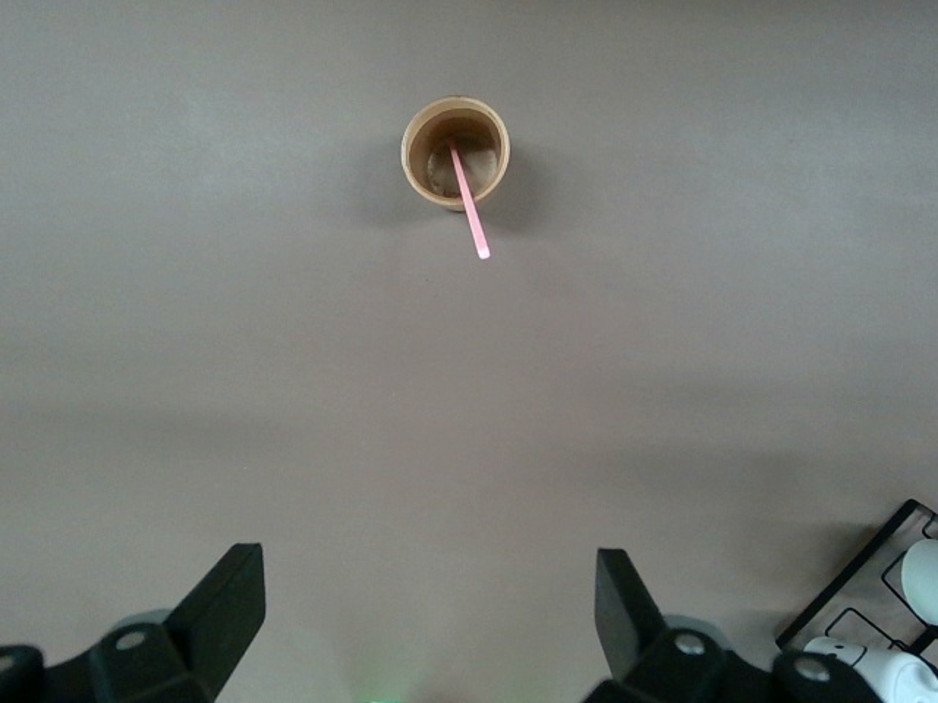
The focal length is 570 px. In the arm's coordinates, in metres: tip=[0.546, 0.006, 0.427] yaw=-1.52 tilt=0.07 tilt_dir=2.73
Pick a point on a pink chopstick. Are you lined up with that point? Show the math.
Pink chopstick: at (477, 237)
Where the gripper would land: (470, 338)
Error right in the picture ≈ 0.010 m
Error up in the picture ≈ 0.097 m
Picture right, in the arm's axes = (cos(yaw), sin(yaw)) = (cos(-1.52), sin(-1.52)) = (0.051, -0.999)
Picture up, in the arm's axes = (-sin(yaw), cos(yaw)) = (0.999, 0.051)
Move = error right × picture right + error up × picture up = 0.010 × (0.051, -0.999) + 0.097 × (0.999, 0.051) = (0.097, -0.005) m
New position = tip + move = (0.546, 0.006) + (0.097, -0.005) = (0.643, 0.001) m
Distance to move = √(0.097² + (-0.005)²) = 0.097 m
Lined up (within 0.02 m)? 0.097 ≥ 0.02, so no
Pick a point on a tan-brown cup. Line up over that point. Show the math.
Tan-brown cup: at (458, 117)
Where the gripper would land: (470, 338)
Error right in the picture ≈ -0.006 m
Error up in the picture ≈ 0.196 m
Picture right, in the arm's axes = (cos(yaw), sin(yaw)) = (cos(-1.52), sin(-1.52)) = (0.051, -0.999)
Picture up, in the arm's axes = (-sin(yaw), cos(yaw)) = (0.999, 0.051)
Move = error right × picture right + error up × picture up = -0.006 × (0.051, -0.999) + 0.196 × (0.999, 0.051) = (0.195, 0.016) m
New position = tip + move = (0.546, 0.006) + (0.195, 0.016) = (0.741, 0.022) m
Distance to move = √(0.195² + 0.016²) = 0.196 m
Lined up to begin with (within 0.02 m)? 0.196 ≥ 0.02, so no
